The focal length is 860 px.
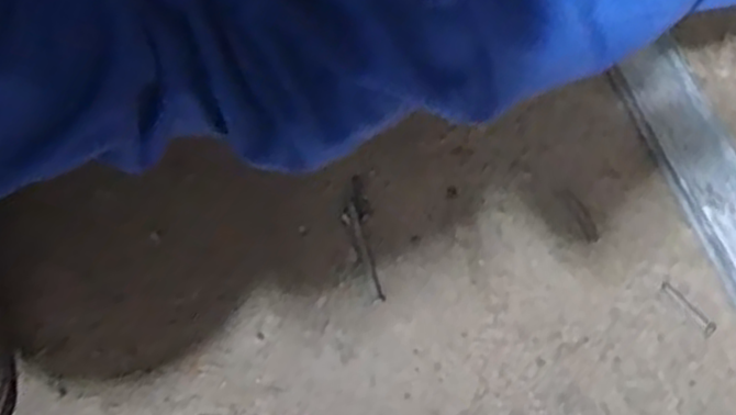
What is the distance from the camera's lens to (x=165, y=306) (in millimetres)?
552

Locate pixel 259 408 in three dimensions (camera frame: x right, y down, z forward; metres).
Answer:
(-0.064, 0.120, 0.528)

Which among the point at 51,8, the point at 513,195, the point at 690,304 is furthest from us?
the point at 513,195

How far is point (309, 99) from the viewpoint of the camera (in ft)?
0.833

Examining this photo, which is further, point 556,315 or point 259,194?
point 259,194

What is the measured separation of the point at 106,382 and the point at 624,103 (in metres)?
0.375

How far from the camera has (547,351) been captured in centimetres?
51.7

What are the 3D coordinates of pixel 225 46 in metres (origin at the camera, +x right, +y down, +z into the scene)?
(-0.040, -0.046, 0.251)

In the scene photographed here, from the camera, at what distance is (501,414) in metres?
0.506

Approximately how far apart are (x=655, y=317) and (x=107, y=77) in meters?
0.384

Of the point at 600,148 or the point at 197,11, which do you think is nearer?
the point at 197,11

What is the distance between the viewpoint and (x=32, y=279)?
55.3 cm

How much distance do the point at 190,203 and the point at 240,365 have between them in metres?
0.119

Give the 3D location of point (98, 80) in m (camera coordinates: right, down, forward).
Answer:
(-0.071, -0.034, 0.236)

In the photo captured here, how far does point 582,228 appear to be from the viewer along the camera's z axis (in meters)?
0.545

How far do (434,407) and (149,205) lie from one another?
23.2 cm

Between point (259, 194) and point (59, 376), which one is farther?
point (259, 194)

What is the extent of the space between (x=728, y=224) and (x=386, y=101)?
1.156 feet

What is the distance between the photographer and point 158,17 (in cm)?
24.1

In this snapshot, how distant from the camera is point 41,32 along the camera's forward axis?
223mm

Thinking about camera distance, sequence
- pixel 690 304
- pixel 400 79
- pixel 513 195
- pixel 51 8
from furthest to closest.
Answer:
pixel 513 195 → pixel 690 304 → pixel 400 79 → pixel 51 8

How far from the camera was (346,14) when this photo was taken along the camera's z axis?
0.234 metres

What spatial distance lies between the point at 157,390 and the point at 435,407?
0.166 m
